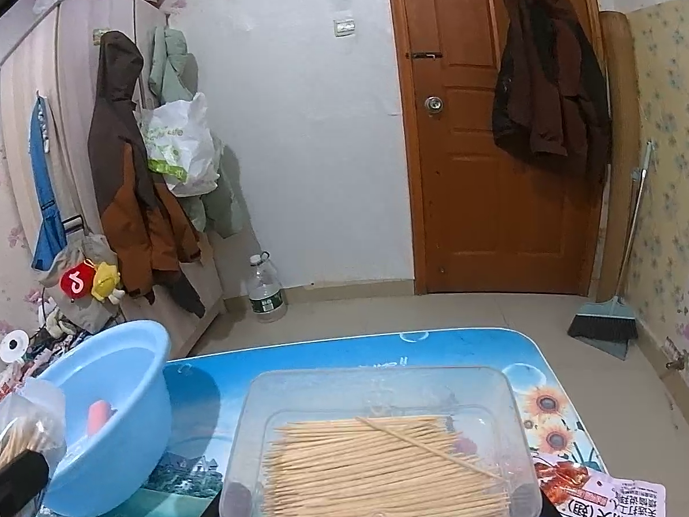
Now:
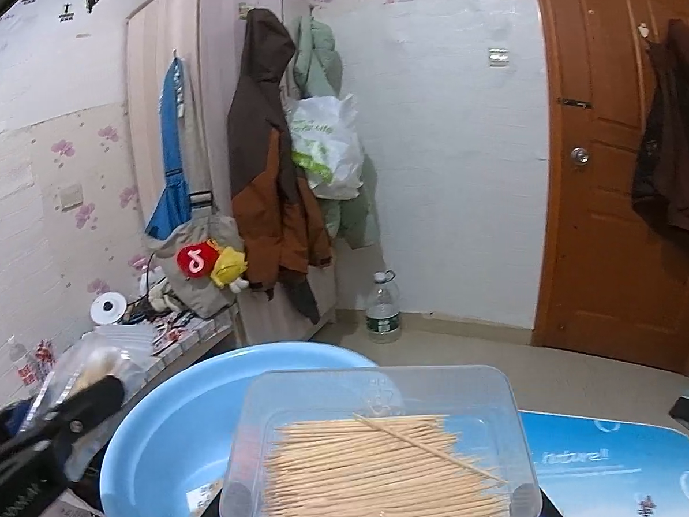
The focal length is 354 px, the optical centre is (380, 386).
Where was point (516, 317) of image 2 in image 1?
[395, 270]
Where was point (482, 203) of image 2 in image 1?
[341, 168]
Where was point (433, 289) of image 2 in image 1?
[309, 260]
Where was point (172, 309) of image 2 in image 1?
[68, 333]
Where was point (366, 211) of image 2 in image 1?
[230, 200]
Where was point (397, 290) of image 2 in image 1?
[274, 269]
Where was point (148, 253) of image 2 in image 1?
[40, 286]
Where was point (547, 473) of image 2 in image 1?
hidden
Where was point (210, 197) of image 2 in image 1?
[80, 220]
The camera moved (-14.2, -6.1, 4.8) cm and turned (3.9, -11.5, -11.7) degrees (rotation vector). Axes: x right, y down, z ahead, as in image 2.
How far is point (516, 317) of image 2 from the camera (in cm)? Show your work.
Same point in image 1: (395, 270)
Lens distortion: too large to triangulate
Depth ≈ 155.1 cm
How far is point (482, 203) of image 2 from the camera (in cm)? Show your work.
Same point in image 1: (341, 168)
Lens distortion: too large to triangulate
Depth ≈ 129.4 cm
